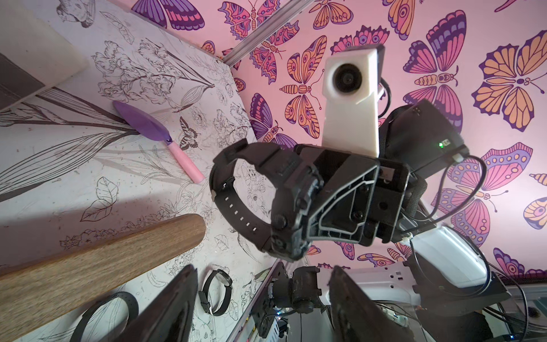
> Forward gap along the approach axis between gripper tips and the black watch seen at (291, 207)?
About 0.019 m.
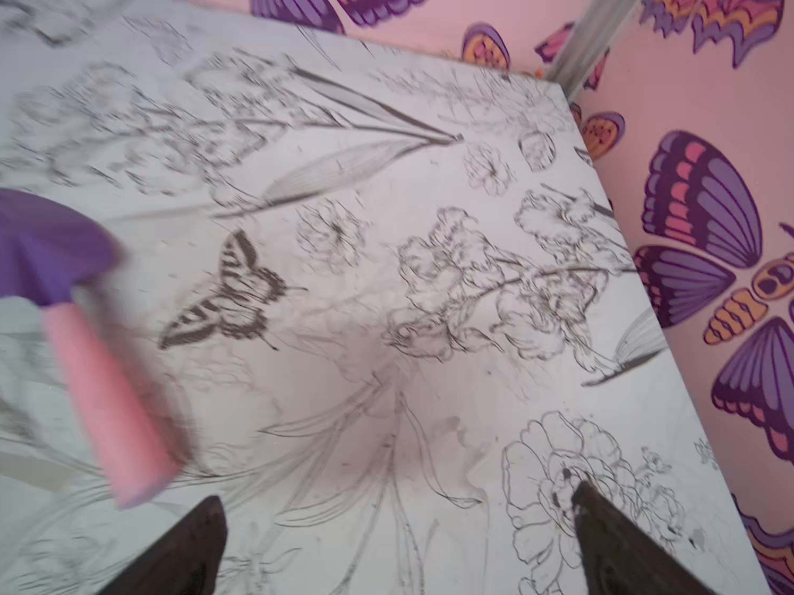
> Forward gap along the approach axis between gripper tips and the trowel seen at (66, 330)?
About 0.094 m.
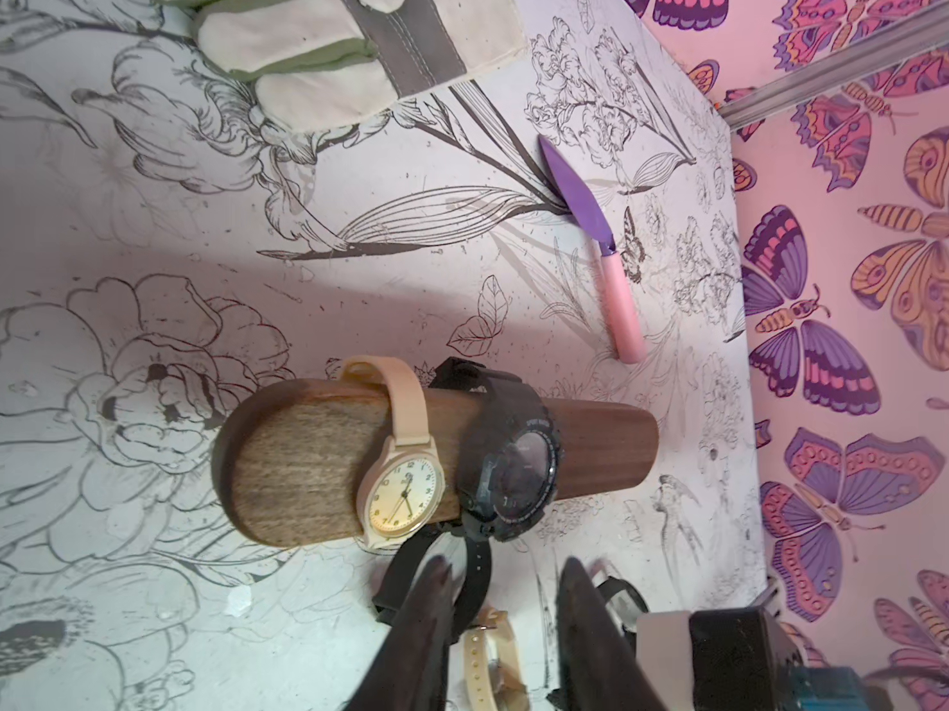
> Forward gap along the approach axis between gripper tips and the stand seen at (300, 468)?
About 0.041 m.
